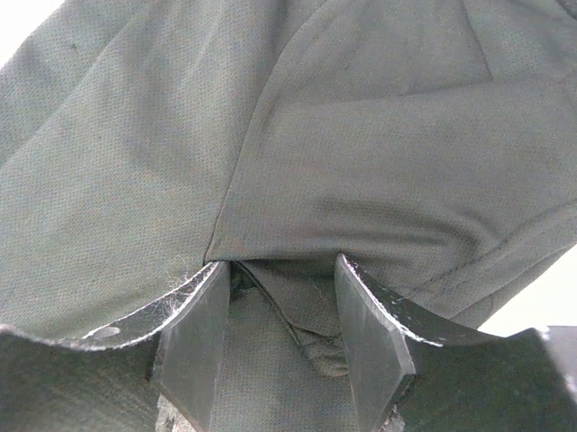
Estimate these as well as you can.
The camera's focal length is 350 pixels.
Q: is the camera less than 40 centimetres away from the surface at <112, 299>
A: yes
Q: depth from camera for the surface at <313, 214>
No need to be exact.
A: about 15 centimetres
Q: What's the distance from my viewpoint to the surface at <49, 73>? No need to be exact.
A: about 15 centimetres
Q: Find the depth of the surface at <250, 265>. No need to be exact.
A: about 15 centimetres
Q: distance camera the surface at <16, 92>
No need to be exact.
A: about 15 centimetres
